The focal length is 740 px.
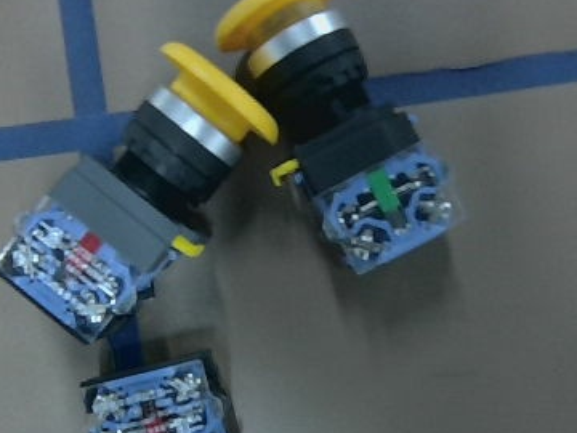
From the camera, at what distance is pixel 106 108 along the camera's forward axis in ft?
0.736

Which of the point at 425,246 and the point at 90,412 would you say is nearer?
the point at 90,412

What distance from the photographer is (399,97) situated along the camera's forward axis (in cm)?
22.6

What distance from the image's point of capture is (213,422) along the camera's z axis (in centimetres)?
18.9

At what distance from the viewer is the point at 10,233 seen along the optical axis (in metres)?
0.221

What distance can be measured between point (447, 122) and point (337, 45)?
0.049 m

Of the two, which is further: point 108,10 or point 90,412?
point 108,10

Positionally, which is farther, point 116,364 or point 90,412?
point 116,364

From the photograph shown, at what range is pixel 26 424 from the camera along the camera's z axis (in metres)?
0.216

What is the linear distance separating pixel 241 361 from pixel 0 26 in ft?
0.403

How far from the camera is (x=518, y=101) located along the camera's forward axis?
0.226 m

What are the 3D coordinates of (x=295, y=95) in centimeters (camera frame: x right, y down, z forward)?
(0.2, -3.1, 19.6)

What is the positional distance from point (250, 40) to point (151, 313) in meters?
0.083

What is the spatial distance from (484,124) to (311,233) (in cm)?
6.1

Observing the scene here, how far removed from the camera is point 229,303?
219 millimetres

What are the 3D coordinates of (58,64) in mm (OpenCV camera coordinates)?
(-68, -45, 225)

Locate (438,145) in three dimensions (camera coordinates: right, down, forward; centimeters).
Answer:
(4.5, -2.1, 22.5)

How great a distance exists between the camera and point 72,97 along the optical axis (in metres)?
0.225

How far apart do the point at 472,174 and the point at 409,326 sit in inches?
1.93

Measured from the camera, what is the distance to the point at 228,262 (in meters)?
0.220

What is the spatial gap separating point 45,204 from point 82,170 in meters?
0.013
